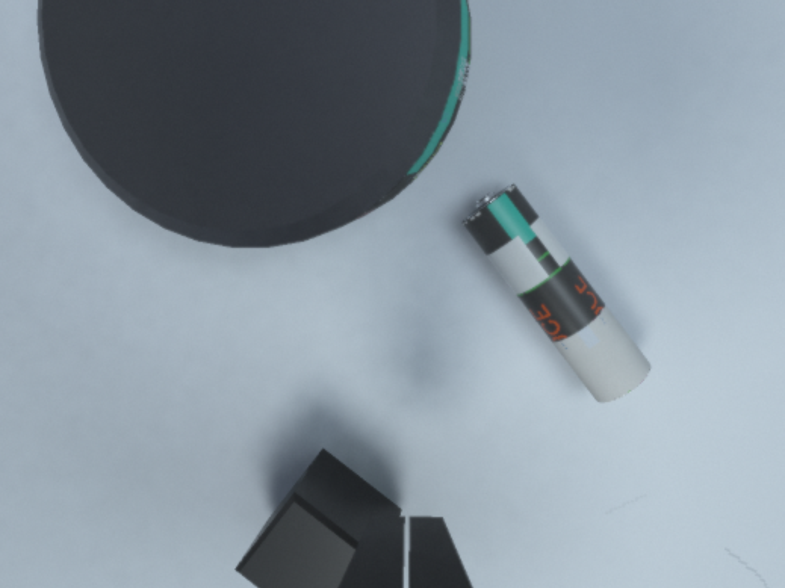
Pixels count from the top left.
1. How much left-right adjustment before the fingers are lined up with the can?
2.8 cm left.
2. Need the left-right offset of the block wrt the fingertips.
2.0 cm left.
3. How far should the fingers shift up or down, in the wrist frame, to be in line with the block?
0.5 cm down.
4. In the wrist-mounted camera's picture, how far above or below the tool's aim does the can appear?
9.5 cm up.
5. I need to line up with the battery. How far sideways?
3.1 cm right.
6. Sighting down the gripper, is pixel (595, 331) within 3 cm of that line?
No.
